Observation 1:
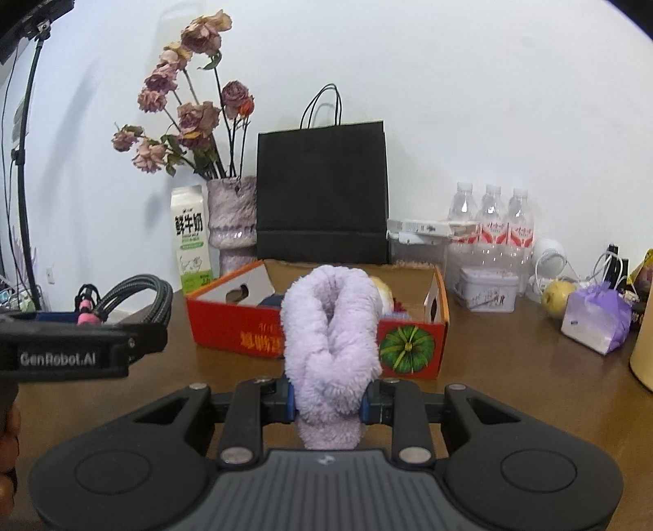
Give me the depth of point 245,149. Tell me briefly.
Maybe 65.4 cm.
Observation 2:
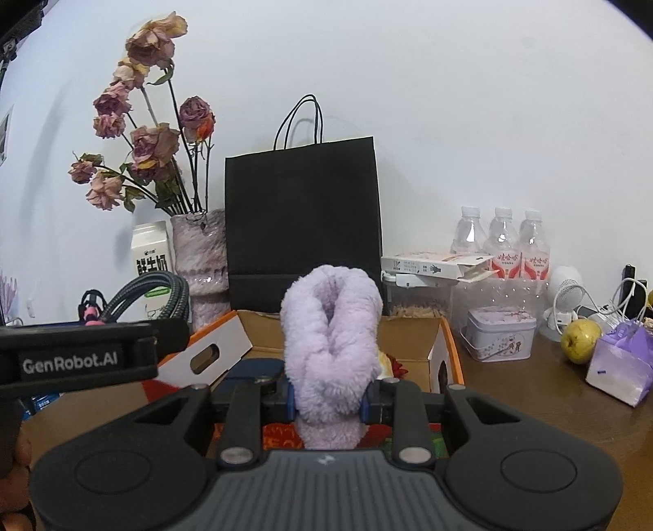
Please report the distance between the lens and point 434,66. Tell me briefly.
Close to 42.0 cm.
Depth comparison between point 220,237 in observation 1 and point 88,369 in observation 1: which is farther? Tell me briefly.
Farther: point 220,237 in observation 1
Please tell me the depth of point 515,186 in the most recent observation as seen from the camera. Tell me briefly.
Around 45.1 cm.
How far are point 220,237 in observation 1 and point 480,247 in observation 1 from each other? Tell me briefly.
I get 52.8 cm.
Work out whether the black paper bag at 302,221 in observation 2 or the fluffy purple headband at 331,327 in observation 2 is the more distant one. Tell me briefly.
I think the black paper bag.
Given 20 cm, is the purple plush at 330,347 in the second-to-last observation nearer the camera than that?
yes
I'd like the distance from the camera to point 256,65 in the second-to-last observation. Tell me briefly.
Maybe 57.5 cm.
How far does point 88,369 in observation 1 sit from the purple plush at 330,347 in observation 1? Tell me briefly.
Looks like 9.8 cm.
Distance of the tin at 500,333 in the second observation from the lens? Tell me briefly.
Maybe 39.2 cm.
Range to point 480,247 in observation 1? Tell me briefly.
Roughly 54.3 cm from the viewpoint.
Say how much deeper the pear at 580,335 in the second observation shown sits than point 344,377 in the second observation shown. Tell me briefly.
22.9 cm more distance.
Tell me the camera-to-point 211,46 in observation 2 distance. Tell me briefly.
Approximately 49.0 cm.
